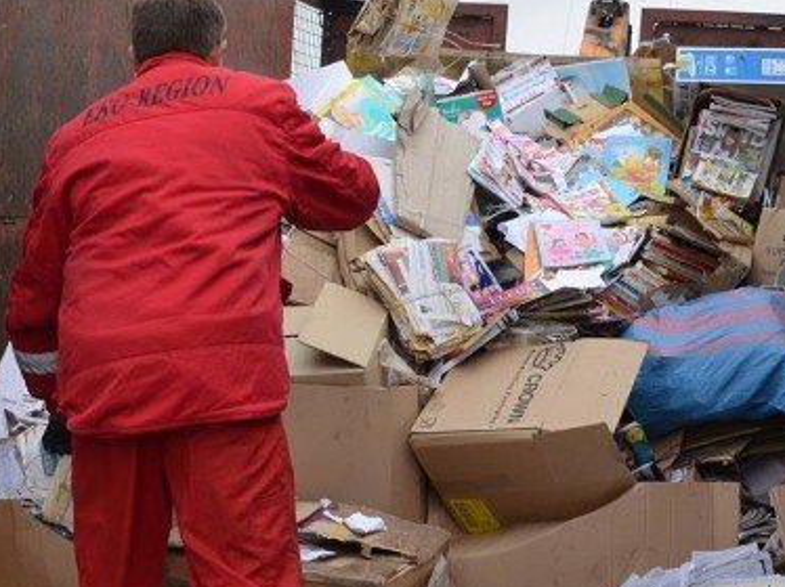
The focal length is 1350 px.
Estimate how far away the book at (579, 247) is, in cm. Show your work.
Edges: (536, 251), (616, 245)
Real size: about 26.8 cm
Size in the image = sqrt((616 - 536)^2 + (251 - 245)^2) = 80 px
Distance = focal length * real size / size in the image = 1350 * 26.8 / 80 = 452.2 cm
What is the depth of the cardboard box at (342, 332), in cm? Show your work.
Edges: (285, 332), (387, 332)
Real size: about 29.0 cm
Size in the image = 387 - 285 = 102 px
Distance = focal length * real size / size in the image = 1350 * 29.0 / 102 = 383.8 cm
